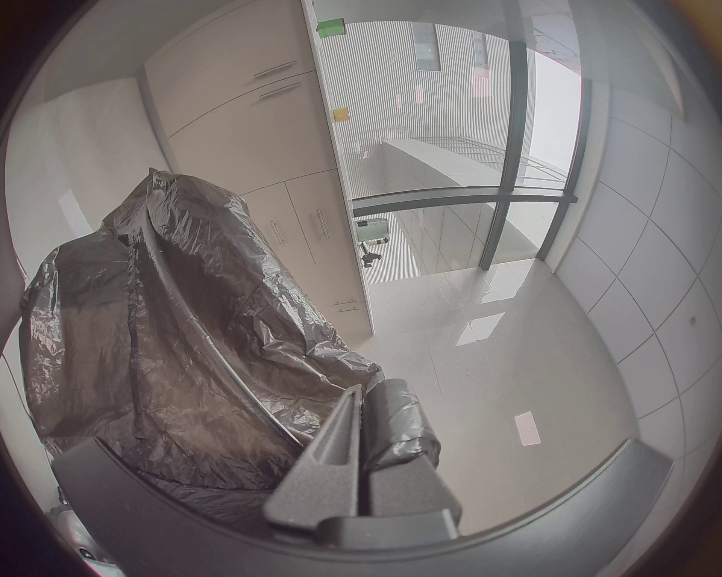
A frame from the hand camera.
Roughly how far is the point at (x=346, y=331) from the point at (x=428, y=310) in the actual scene?
0.73 meters

I'd like the distance from the camera to the point at (x=428, y=310).
1.65 meters

Relative to the camera, is the point at (x=312, y=261) farther off than the point at (x=403, y=278)? (yes/no)
No

distance camera the point at (x=454, y=193)
1.24 meters

Using depth, how far is the point at (x=505, y=331) from the point at (x=403, y=278)?
1.07 meters

Compute the depth of the point at (x=346, y=331) in camera coordinates.
1.51 meters

What's the depth to the point at (x=369, y=253)?
1.45 meters

